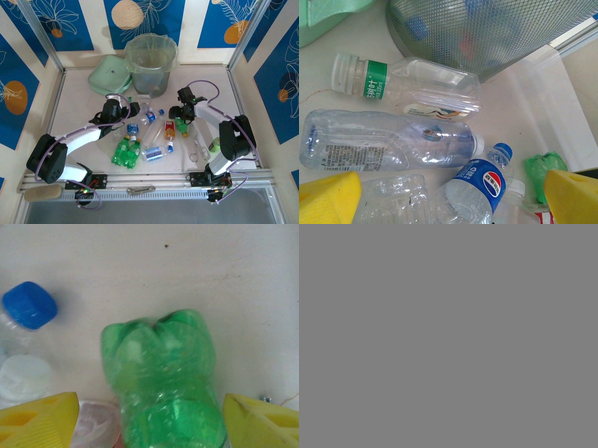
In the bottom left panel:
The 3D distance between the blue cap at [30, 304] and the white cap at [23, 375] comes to 4.7 centimeters.
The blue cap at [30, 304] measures 3.0 centimeters across.
